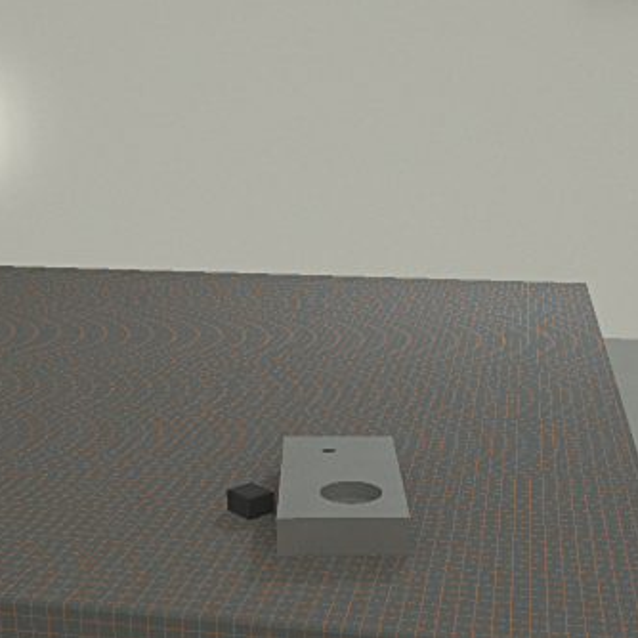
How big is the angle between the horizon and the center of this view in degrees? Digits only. 12
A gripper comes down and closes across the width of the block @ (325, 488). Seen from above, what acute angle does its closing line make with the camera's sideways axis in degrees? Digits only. 0
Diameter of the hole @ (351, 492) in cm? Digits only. 4
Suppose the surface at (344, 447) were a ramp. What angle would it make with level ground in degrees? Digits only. 0
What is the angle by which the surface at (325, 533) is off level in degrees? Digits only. 90
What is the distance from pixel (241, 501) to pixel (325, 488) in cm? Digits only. 6
